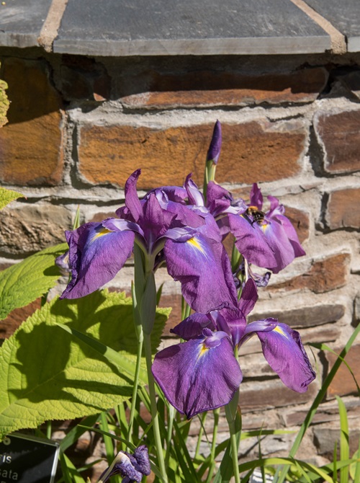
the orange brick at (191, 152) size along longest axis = 28.5 cm
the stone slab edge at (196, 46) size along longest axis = 32.4 cm
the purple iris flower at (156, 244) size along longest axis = 14.5 cm
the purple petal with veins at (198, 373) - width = 6.9 cm
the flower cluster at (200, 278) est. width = 25.0 cm
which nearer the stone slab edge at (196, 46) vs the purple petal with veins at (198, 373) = the purple petal with veins
